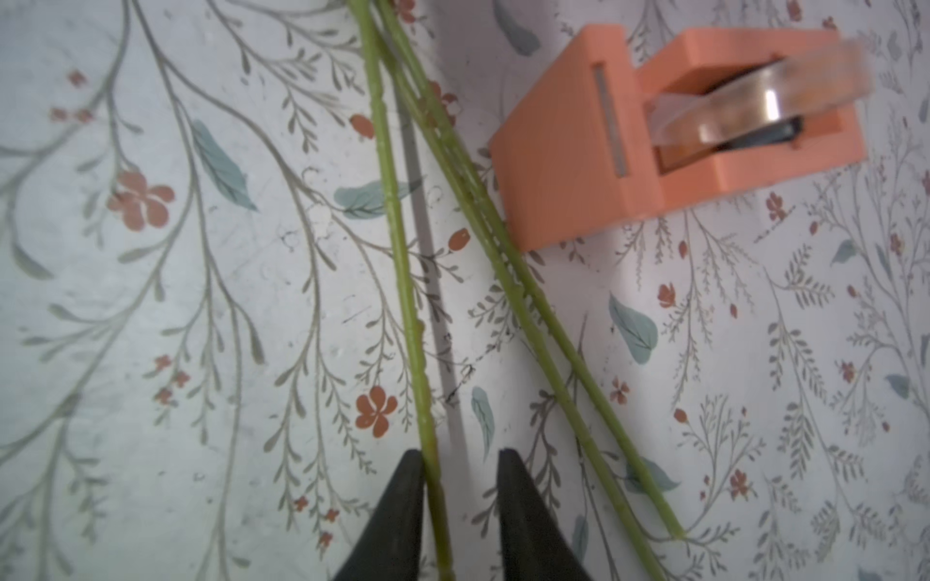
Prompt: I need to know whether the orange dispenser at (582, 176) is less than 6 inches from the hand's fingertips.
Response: Yes.

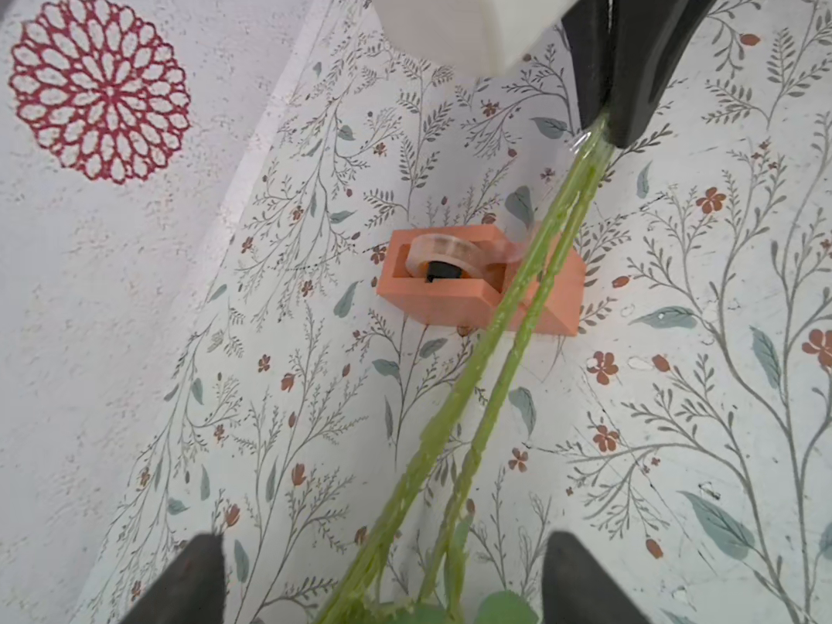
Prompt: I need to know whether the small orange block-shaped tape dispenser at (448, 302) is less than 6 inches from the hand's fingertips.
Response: No.

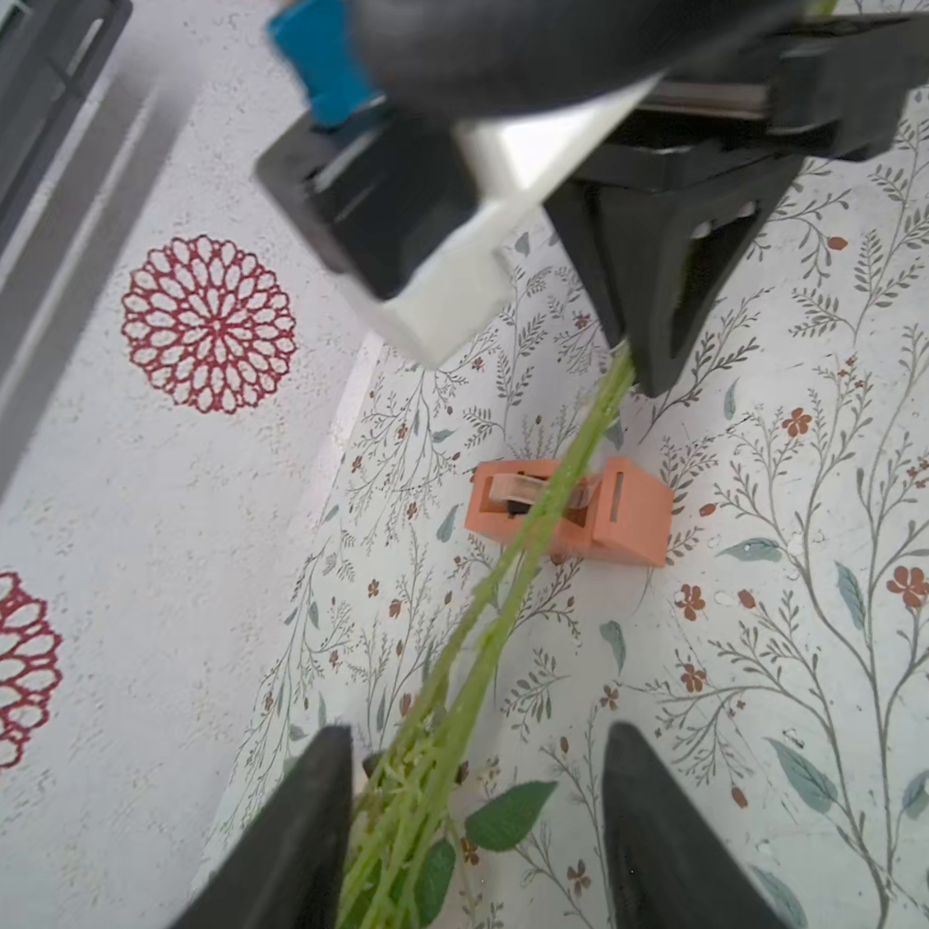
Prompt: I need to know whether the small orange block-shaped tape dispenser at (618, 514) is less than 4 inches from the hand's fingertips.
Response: No.

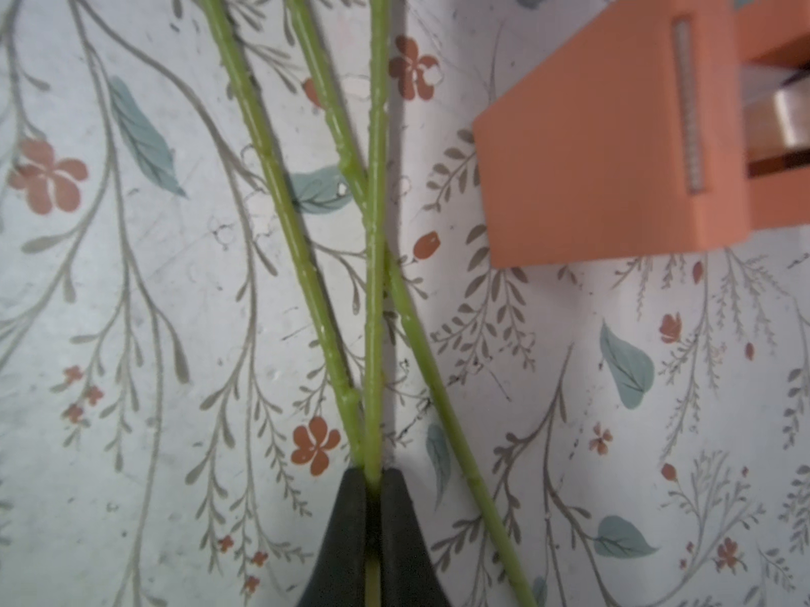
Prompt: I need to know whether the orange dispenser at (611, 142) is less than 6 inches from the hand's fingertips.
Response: Yes.

